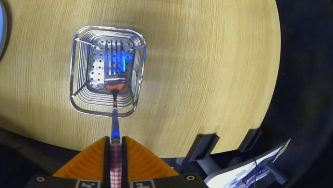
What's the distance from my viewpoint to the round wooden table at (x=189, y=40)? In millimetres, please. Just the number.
253
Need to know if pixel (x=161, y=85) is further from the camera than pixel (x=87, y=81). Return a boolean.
True
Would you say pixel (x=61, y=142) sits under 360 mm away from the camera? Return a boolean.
True
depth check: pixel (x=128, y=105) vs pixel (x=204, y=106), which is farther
pixel (x=204, y=106)
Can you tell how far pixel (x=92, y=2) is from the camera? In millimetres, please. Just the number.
193
